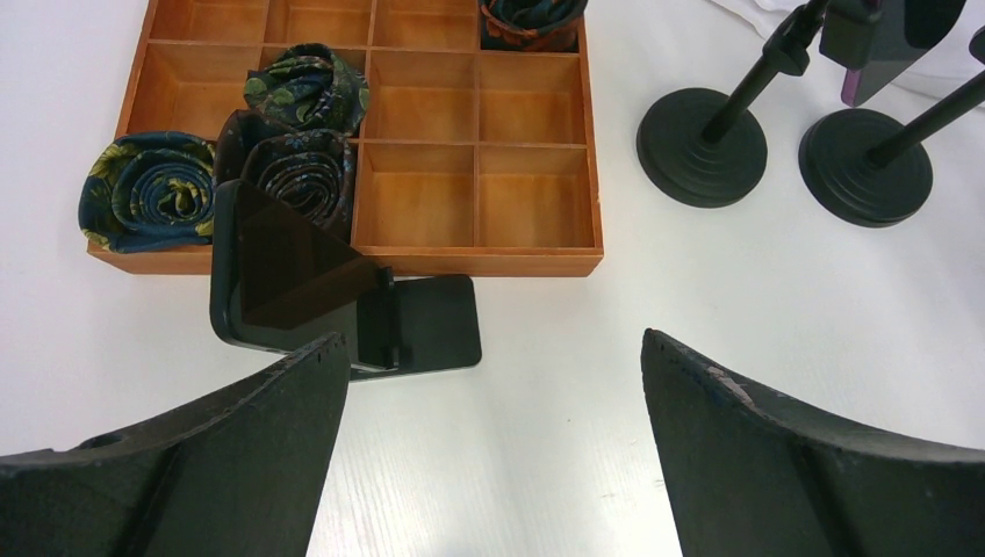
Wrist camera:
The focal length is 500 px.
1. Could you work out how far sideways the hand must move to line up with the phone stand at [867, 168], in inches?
right 12.5
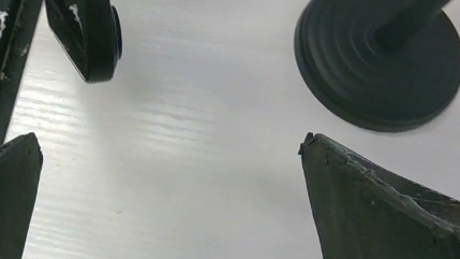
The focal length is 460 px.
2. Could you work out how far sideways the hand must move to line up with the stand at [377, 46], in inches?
right 5.3
